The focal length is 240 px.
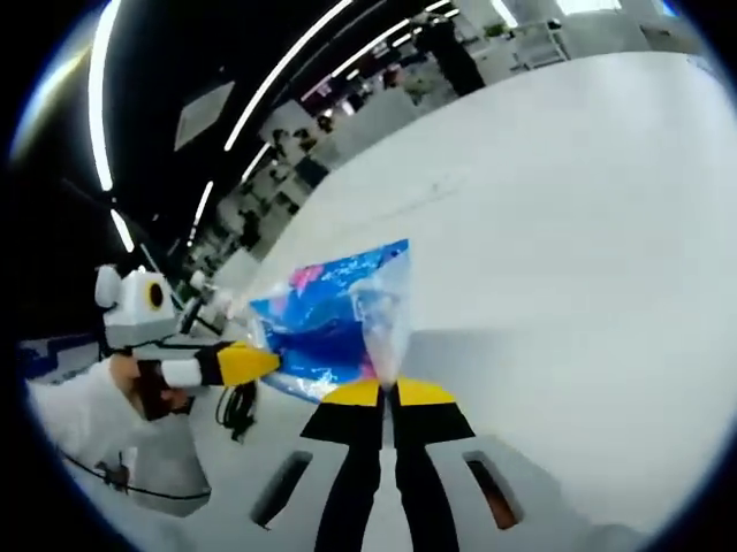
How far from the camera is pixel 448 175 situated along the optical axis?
0.348 m

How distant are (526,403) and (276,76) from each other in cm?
484.1

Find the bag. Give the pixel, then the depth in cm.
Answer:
(334, 316), 13.9 cm

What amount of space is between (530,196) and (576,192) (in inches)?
2.10

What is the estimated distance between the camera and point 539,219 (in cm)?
19.1

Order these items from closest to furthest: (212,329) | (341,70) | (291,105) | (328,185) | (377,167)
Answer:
(377,167) → (328,185) → (212,329) → (341,70) → (291,105)

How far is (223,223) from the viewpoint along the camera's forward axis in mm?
4162

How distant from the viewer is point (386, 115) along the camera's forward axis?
0.882 metres

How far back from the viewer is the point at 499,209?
23.3cm

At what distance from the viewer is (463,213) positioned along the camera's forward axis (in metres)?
0.270

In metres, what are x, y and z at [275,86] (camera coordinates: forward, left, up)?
(3.212, 1.965, 3.386)

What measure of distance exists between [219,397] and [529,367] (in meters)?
0.567

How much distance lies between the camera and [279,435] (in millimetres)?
222

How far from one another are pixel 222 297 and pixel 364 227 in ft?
0.966

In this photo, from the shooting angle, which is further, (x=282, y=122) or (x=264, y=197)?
(x=264, y=197)

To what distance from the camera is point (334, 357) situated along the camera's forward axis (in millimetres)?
147

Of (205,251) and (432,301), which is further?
(205,251)

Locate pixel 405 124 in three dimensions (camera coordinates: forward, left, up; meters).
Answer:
(0.877, -0.097, 0.604)
